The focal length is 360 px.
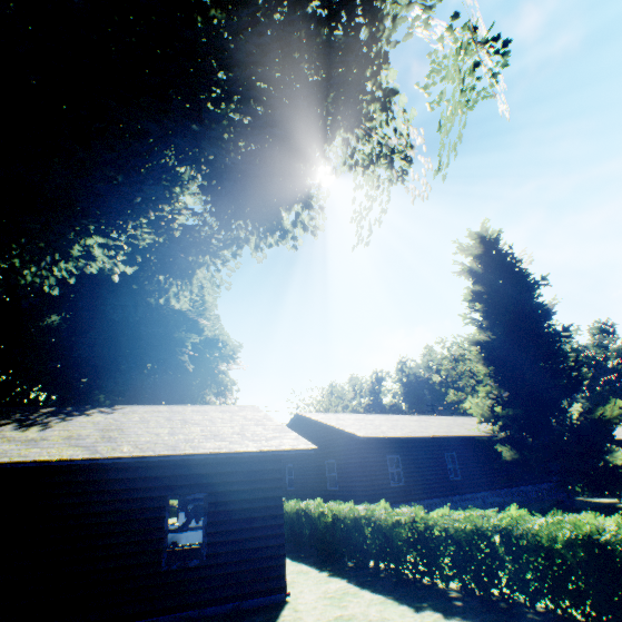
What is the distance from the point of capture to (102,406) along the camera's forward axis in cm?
1336

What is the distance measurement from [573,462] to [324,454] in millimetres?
13686

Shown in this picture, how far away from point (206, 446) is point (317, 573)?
6248 mm

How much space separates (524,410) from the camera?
23.6 meters

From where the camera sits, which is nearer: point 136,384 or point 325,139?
point 325,139

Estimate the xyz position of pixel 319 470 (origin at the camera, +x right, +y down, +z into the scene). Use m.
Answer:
(0.50, 9.90, 22.00)

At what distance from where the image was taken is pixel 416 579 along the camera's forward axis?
1026cm

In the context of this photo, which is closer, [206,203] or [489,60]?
[206,203]

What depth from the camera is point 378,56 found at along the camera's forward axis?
1032cm

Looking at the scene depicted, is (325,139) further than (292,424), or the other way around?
(292,424)

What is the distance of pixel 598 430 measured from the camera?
20.6m

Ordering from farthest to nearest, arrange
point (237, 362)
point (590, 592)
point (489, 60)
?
point (237, 362)
point (489, 60)
point (590, 592)

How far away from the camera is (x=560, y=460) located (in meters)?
20.1

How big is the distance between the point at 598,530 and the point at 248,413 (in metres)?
10.5

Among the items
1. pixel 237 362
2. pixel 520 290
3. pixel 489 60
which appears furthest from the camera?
pixel 237 362

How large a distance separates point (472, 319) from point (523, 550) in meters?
21.8

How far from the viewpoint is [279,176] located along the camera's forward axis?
10293mm

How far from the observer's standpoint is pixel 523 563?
7502 mm

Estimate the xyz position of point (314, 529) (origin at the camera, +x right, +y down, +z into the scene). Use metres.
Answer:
(0.10, 8.59, 13.89)

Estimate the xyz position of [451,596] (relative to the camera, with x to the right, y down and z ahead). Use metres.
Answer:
(3.40, 6.99, 8.75)

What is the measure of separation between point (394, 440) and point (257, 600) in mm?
14043

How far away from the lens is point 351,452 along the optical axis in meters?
19.9

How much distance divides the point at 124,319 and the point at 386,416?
19.8 metres
